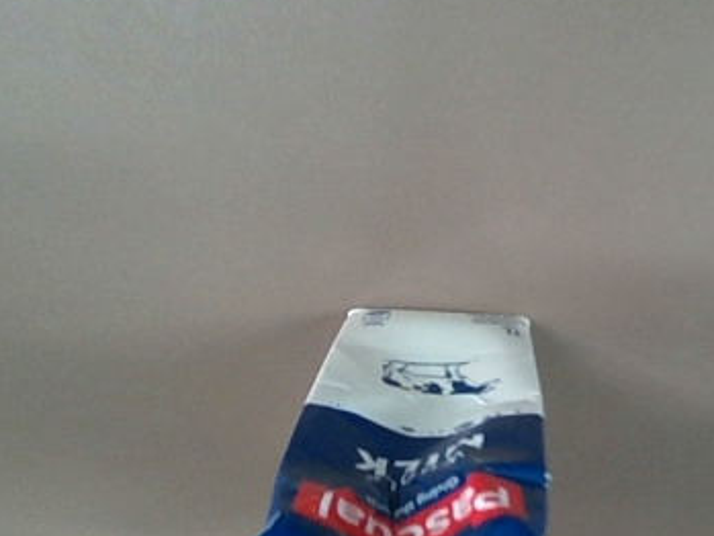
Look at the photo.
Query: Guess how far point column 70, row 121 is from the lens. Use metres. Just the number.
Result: 0.33
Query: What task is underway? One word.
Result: Unclear
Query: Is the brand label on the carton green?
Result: No, the brand label is red with white lettering.
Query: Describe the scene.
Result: A blue and white Pascual milk carton appears upside down at the bottom of the view, with a red brand label and a picture of a cow. It is against a plain greyish-beige surface with soft shadows around it. Nothing else is clearly visible.
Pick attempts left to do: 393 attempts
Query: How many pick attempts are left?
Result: There are 393 attempts left.
